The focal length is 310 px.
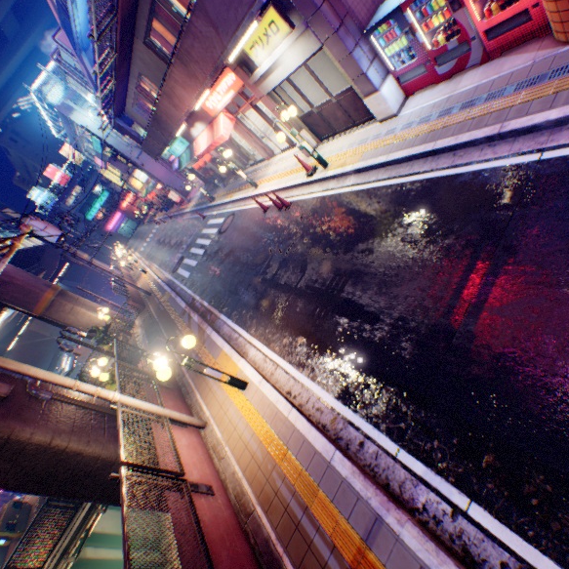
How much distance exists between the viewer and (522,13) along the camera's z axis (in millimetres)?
5856

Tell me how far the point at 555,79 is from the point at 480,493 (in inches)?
260

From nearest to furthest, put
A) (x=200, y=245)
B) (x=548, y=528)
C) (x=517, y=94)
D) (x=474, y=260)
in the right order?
(x=548, y=528) → (x=474, y=260) → (x=517, y=94) → (x=200, y=245)

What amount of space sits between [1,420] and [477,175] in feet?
36.9

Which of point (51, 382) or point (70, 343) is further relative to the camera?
point (70, 343)

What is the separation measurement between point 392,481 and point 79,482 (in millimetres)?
7797

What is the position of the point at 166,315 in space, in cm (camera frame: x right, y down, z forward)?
(-612, 163, 1634)

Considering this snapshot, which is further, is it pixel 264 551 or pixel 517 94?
pixel 517 94

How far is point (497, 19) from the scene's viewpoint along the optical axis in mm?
6083

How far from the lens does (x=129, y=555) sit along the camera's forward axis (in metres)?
3.63

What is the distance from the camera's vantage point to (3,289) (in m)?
17.4

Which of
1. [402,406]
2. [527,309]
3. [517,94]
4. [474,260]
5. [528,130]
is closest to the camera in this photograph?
[527,309]

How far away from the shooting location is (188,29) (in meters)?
8.71

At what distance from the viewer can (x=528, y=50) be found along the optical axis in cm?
613

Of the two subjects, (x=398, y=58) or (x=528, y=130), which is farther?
(x=398, y=58)

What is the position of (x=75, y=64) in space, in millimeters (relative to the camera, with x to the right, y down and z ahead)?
(-14569, -15321, 22346)

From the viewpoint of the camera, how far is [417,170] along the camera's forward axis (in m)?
7.18

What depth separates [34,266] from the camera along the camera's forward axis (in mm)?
40137

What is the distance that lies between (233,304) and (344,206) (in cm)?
512

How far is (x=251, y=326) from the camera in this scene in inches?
370

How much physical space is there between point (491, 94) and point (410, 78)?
260 cm

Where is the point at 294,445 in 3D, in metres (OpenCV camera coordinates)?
(0.18, 2.88, 5.54)

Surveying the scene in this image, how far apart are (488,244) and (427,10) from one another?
5.57m
